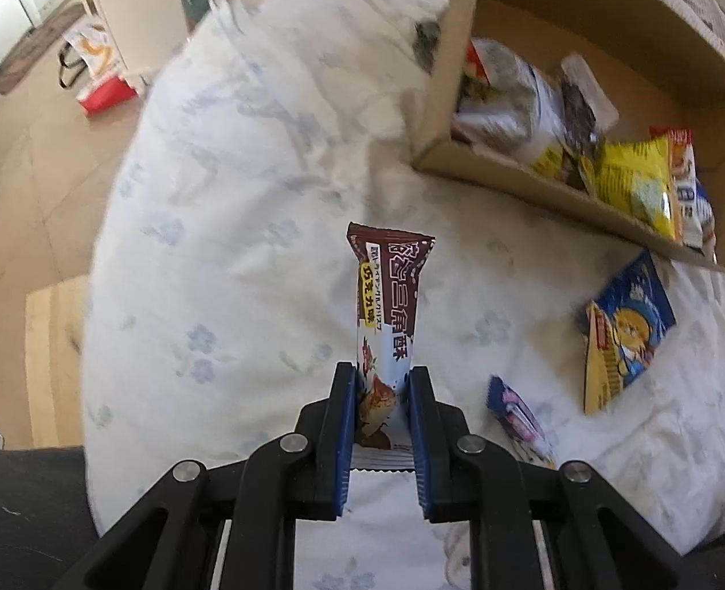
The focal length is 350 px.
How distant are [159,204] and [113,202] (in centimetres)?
5.0

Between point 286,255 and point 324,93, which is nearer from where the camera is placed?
point 286,255

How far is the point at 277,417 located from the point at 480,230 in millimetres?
169

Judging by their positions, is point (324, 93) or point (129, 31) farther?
point (129, 31)

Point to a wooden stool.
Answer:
[53,354]

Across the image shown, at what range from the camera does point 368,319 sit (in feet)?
0.369

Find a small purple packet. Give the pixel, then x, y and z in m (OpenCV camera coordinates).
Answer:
[518, 415], at (0.084, 0.065, 0.170)

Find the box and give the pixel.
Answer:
[526, 180]

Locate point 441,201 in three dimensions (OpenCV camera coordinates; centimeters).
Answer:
(5.2, -6.2, 22.3)

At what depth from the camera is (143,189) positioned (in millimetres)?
210

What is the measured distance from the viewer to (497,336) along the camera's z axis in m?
0.202

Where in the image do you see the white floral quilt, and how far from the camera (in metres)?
(240, 194), 0.207 metres

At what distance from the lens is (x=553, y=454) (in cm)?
18.0

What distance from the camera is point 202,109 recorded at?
228 millimetres

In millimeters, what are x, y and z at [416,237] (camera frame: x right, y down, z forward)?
(19, -20, 119)

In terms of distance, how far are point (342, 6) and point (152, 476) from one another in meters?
0.445

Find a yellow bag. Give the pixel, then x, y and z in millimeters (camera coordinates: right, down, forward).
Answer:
(635, 187), at (180, -70, 174)

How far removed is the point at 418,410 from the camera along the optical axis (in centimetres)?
9.3

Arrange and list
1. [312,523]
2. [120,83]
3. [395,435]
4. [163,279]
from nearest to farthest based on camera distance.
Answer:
[395,435], [312,523], [163,279], [120,83]

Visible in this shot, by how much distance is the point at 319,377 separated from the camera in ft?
0.604

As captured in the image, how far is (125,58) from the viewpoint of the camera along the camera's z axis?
60.2 cm
